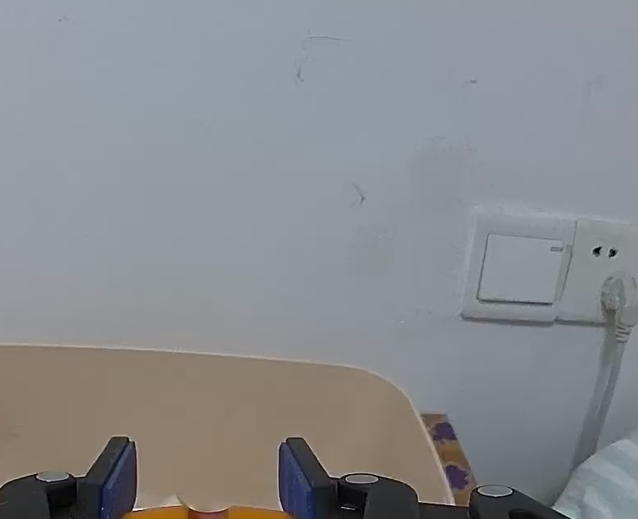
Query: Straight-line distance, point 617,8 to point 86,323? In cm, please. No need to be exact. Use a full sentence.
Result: The direct distance between point 617,8 and point 86,323 works out to 47 centimetres.
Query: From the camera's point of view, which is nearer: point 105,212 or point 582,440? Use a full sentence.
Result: Between point 105,212 and point 582,440, the one closer to the camera is point 105,212.
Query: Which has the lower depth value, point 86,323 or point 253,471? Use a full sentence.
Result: Between point 86,323 and point 253,471, the one more in the foreground is point 253,471.
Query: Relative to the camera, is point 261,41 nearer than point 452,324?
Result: Yes
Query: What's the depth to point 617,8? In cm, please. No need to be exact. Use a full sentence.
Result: Along the camera's viewing axis, point 617,8 is 39 centimetres out.
